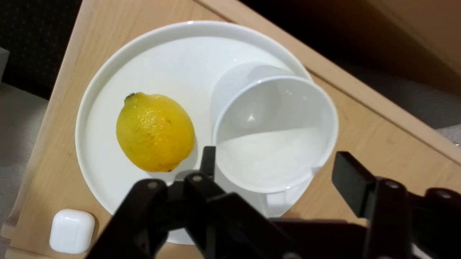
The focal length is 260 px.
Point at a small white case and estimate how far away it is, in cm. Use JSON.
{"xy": [71, 230], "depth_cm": 30.9}
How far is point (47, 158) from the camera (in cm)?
28.6
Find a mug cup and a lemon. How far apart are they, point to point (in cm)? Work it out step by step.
Mug cup: pixel (252, 104), depth ≈ 26.0 cm
Lemon: pixel (155, 133), depth ≈ 21.7 cm
Offset across the image ≈ 8.8 cm
Depth offset = 26.0 − 21.7 = 4.3 cm
Total distance = √(offset across the image² + depth offset²) = √(8.8² + 4.3²) = 9.8 cm
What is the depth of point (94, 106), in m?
0.26
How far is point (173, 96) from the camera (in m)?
0.26
